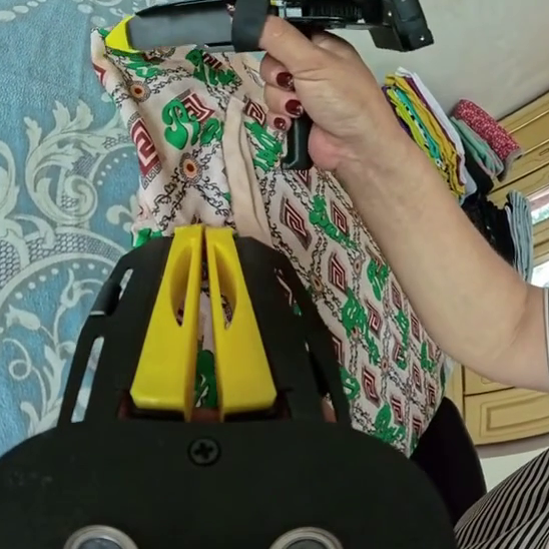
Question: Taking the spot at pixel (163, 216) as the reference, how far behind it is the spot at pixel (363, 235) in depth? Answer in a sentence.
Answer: That's about 27.7 cm.

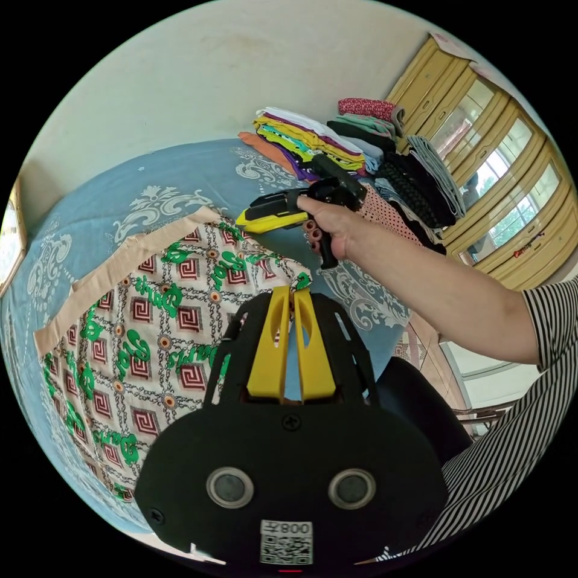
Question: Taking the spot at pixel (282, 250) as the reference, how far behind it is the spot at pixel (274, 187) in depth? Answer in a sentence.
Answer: That's about 10.6 cm.

